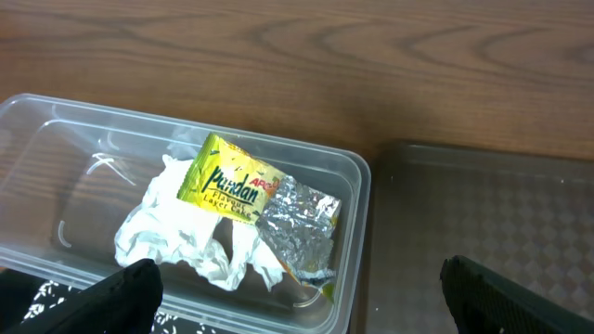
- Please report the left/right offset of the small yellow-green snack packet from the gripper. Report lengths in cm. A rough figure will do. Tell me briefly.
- 6 centimeters left or so.
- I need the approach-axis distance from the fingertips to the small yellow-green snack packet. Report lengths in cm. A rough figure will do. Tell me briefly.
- 14 centimeters.
